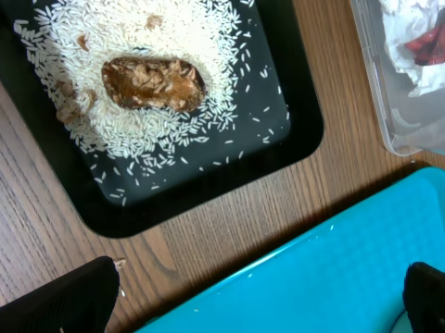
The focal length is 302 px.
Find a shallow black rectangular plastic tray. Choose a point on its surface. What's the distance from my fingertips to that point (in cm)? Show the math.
Where the fingertips would meet: at (260, 273), depth: about 9.5 cm
Shallow black rectangular plastic tray: at (298, 121), depth: about 26.5 cm
Ahead = object depth - fingertip depth = 26.5 - 9.5 = 17.0 cm
Right of the fingertips: about 3.2 cm
Down from the fingertips: about -7.4 cm
Total distance = sqrt(ahead^2 + right^2 + down^2) = sqrt(17.0^2 + 3.2^2 + (-7.4)^2) = 18.8 cm
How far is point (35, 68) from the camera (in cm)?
20.0
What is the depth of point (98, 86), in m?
0.21
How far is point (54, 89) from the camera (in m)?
0.20
